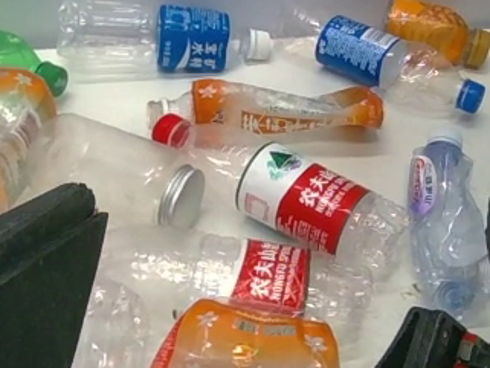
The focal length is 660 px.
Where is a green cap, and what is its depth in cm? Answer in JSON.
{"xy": [52, 74], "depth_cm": 61.2}
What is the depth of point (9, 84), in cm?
54.0
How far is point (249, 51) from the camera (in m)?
0.699
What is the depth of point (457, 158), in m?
0.568
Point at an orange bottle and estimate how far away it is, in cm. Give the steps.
Position in the image: (426, 23)
Edge pixels: (391, 6), (487, 53)
Span in pixels = sqrt((487 - 391)^2 + (53 - 6)^2) = 107 px
True span: about 11.6 cm
Distance = focal length * true span / span in pixels = 660 * 11.6 / 107 = 71.6 cm
